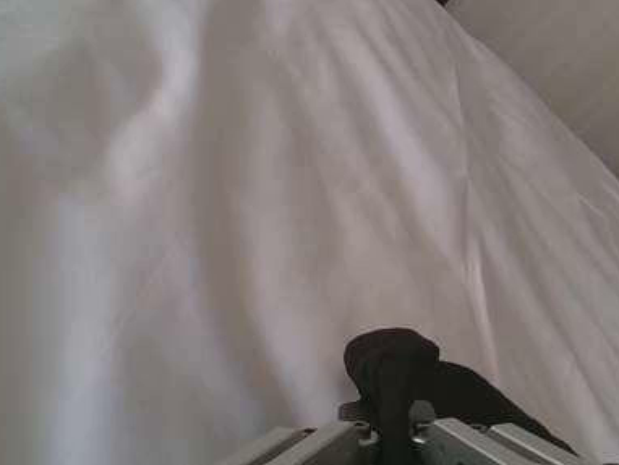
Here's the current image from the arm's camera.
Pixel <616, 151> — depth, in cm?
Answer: Somewhere near 321.4 centimeters.
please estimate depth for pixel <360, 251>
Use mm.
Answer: Close to 325 millimeters.
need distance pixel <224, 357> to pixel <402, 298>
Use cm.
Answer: About 12.2 centimeters.
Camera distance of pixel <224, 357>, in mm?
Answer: Approximately 219 millimeters.
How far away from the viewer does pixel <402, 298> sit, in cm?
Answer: Somewhere near 31.5 centimeters.
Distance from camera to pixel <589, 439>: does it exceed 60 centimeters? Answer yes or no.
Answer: No
